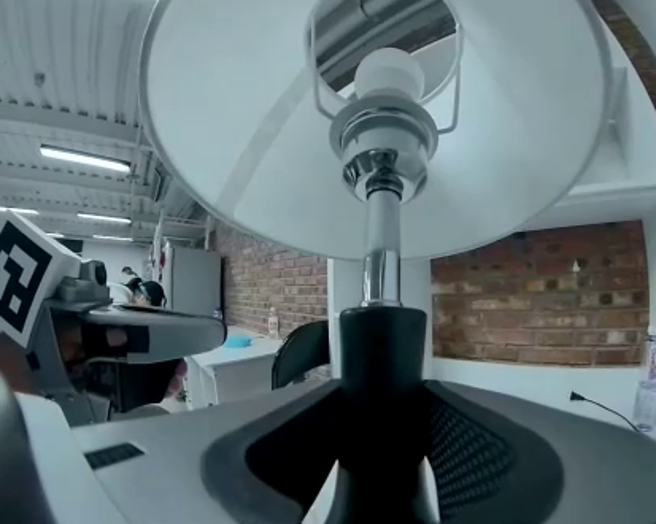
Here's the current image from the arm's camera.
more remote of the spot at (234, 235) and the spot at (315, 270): spot at (234, 235)
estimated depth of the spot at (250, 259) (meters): 2.13
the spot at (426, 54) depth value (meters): 0.63
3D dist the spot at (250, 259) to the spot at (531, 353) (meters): 2.07
